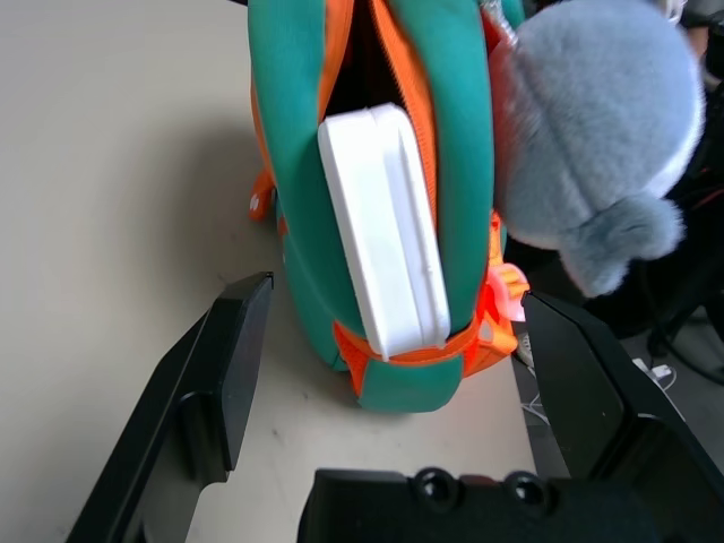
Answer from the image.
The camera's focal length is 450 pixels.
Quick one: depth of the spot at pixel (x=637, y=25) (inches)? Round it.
Approximately 5 in.
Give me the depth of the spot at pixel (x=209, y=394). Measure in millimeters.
Approximately 78 mm.
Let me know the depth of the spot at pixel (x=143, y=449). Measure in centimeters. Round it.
Approximately 7 cm.
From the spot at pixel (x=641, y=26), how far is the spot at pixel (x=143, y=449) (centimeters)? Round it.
Approximately 17 cm.
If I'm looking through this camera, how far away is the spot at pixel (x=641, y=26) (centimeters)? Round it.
Approximately 14 cm.
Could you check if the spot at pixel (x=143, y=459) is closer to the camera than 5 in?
Yes.
